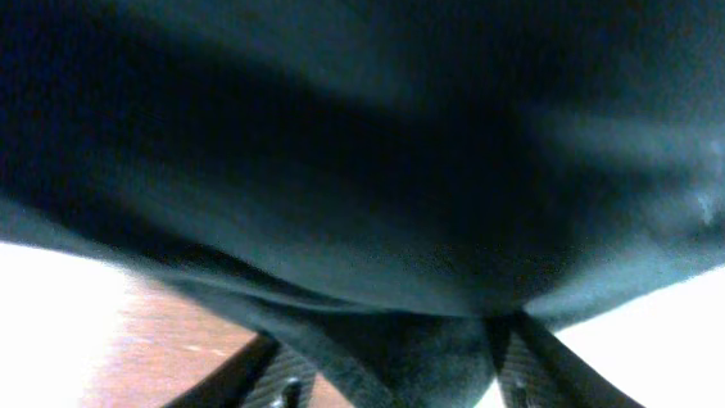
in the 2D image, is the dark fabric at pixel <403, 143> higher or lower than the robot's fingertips Higher
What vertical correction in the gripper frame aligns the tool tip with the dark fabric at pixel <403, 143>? Up by 0.042 m
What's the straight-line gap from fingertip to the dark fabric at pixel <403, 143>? About 0.043 m
